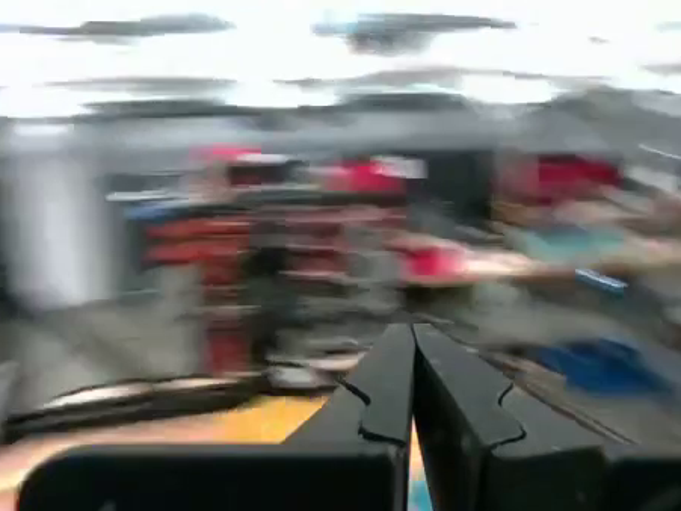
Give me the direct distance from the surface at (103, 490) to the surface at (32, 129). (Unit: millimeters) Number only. 3443
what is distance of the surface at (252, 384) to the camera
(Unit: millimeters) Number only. 745
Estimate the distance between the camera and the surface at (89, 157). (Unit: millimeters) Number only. 2935
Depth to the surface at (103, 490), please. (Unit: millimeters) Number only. 35
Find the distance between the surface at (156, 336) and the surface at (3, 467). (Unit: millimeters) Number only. 2080
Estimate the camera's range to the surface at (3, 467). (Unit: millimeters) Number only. 586
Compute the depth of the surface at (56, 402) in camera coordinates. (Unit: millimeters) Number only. 739
